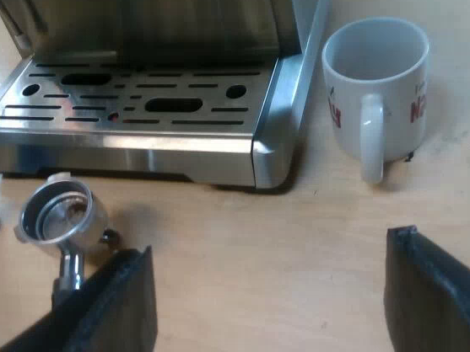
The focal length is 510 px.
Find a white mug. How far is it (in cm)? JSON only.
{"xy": [376, 91], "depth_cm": 38.3}
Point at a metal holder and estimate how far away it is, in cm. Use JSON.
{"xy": [59, 216], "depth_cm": 41.8}
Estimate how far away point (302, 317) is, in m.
0.370
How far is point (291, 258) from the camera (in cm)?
40.3
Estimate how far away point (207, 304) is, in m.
0.392
